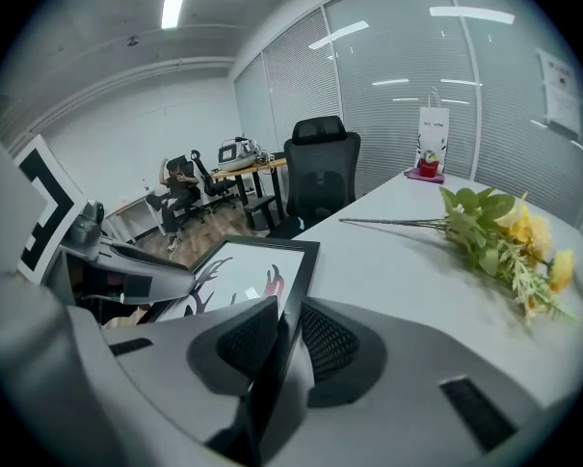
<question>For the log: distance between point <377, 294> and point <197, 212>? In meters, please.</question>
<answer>3.18 m</answer>
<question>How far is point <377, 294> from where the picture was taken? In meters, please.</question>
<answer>0.12 m</answer>
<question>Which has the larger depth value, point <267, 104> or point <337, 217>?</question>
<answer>Point <267, 104></answer>
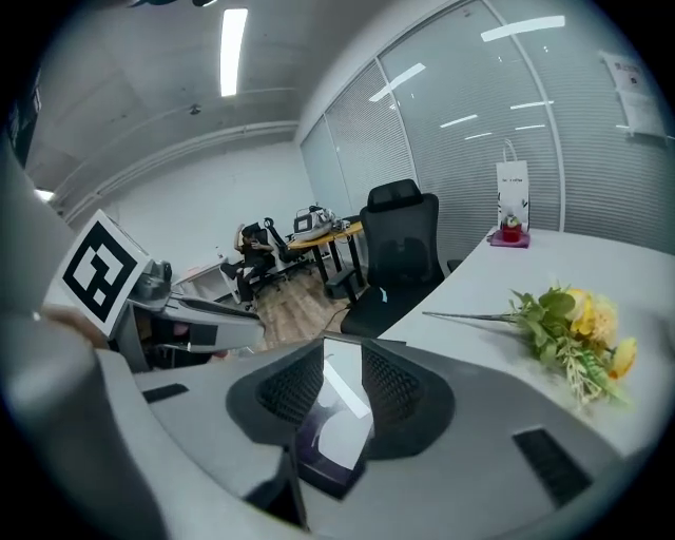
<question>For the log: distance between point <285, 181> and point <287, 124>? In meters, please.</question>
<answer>1.08 m</answer>
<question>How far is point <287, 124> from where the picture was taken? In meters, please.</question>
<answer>2.24 m</answer>
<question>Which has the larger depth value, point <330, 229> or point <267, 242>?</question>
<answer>Point <267, 242></answer>
